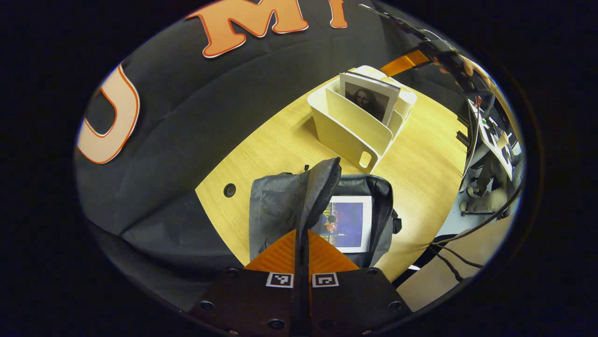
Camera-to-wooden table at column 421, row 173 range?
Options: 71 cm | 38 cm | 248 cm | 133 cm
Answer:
38 cm
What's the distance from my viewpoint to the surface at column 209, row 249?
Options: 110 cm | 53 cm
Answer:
53 cm
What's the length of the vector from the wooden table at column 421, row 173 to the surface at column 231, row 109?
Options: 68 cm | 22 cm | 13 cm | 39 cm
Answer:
68 cm
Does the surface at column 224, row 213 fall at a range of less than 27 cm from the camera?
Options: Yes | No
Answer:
No
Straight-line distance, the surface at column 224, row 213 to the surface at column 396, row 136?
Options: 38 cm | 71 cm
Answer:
71 cm
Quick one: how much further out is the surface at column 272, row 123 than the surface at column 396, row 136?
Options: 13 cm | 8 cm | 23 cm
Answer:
13 cm
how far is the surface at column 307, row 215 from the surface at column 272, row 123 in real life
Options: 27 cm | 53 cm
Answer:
53 cm
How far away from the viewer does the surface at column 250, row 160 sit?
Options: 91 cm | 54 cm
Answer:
54 cm
